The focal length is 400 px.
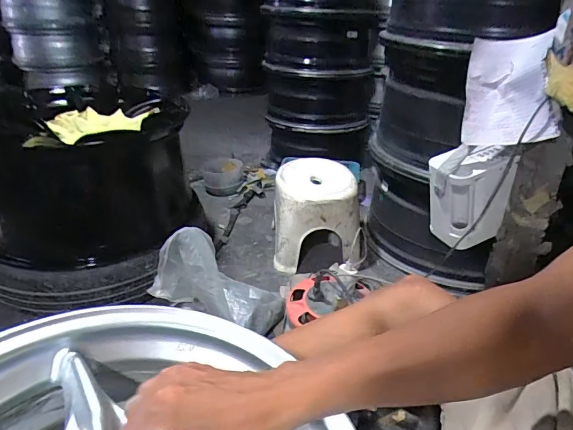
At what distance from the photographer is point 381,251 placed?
1143 millimetres

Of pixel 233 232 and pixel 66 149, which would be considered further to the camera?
pixel 233 232

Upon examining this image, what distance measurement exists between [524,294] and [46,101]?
43.33 inches

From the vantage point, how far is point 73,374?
0.388 meters

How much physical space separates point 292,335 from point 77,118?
755mm

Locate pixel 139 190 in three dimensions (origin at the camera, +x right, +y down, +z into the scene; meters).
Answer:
(-0.328, -0.056, 0.930)

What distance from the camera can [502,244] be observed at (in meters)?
0.718

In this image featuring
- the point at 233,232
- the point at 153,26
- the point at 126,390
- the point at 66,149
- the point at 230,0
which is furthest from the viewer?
the point at 153,26

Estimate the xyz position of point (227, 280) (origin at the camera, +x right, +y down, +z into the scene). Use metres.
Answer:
(-0.132, 0.150, 0.931)

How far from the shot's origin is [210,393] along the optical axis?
0.309 m

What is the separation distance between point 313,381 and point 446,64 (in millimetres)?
691

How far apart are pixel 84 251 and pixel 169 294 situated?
0.757 feet

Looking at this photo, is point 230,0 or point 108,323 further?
point 230,0

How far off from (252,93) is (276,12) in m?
0.970

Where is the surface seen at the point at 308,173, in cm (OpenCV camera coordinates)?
(6.3, -11.6, 110.7)

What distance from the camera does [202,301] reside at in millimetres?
916

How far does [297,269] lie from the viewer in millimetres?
1088

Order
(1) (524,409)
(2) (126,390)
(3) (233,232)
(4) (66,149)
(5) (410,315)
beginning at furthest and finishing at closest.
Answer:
1. (3) (233,232)
2. (4) (66,149)
3. (5) (410,315)
4. (2) (126,390)
5. (1) (524,409)

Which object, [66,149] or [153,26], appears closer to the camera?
[66,149]

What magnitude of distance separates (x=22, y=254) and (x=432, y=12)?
1137mm

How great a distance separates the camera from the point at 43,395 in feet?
1.352

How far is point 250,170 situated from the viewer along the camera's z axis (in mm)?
1508

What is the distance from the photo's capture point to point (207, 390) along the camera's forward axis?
1.022 feet
